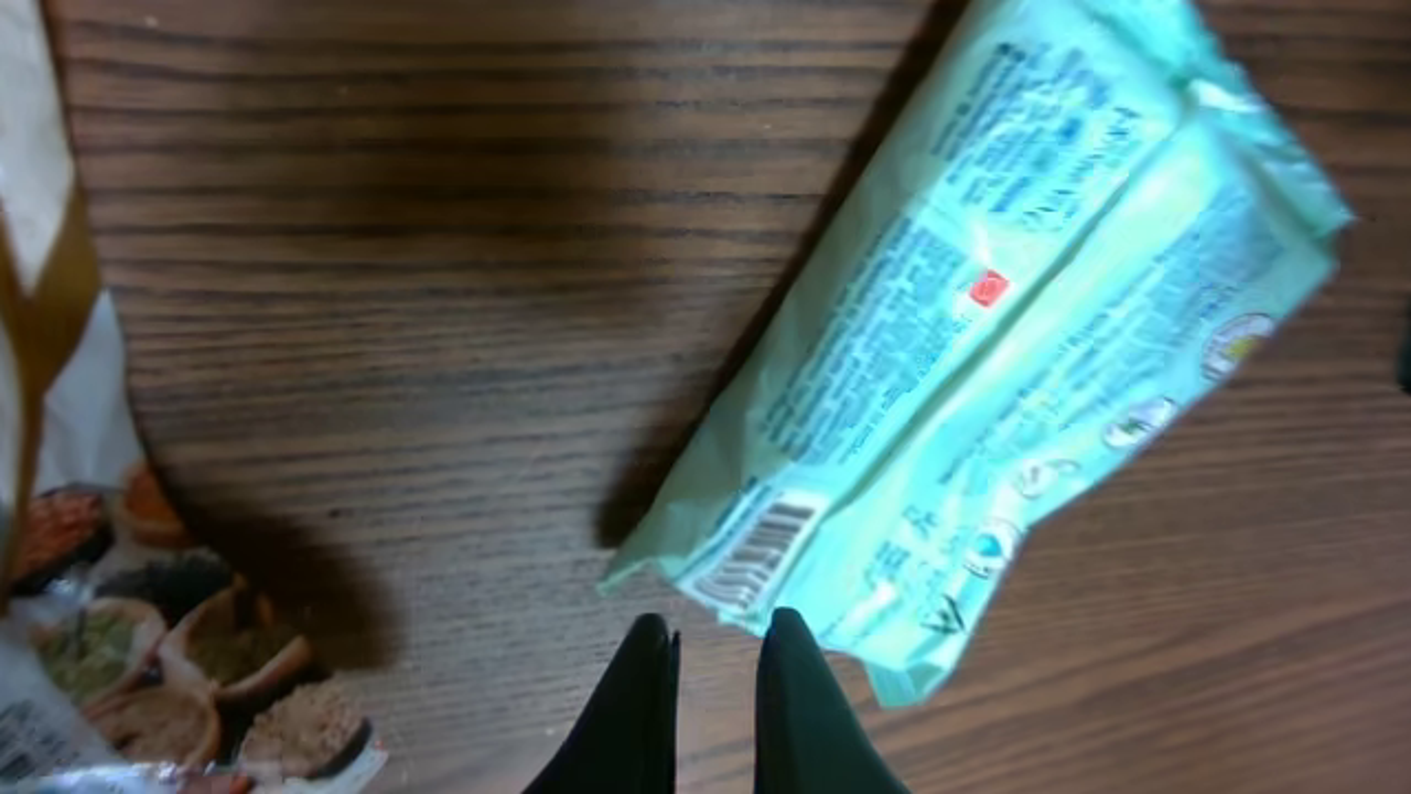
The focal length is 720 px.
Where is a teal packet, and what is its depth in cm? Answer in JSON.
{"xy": [1074, 245], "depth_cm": 10.2}
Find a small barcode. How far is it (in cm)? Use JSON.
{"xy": [737, 581], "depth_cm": 12.7}
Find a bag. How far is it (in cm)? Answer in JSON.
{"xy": [164, 684], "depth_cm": 10.8}
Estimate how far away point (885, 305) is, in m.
0.108
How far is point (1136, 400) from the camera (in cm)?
11.8
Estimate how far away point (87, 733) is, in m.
0.101
